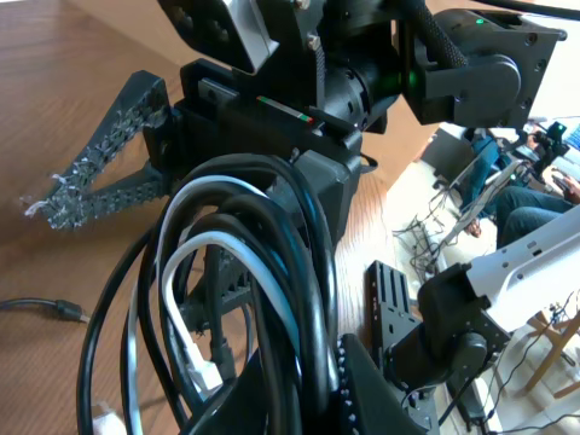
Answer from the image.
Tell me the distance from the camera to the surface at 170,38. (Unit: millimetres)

830 mm or so.

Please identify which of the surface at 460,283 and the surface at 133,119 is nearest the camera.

The surface at 133,119 sits closer.

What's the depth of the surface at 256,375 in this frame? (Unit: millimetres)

Roughly 71 mm.

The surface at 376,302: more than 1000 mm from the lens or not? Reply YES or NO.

NO

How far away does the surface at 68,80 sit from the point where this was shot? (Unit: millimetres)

Approximately 619 mm.

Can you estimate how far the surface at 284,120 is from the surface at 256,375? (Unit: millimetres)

The distance is about 126 mm.

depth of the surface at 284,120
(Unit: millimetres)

Looks like 175 mm.

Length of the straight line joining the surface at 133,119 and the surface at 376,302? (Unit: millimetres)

Best guess: 454 mm.

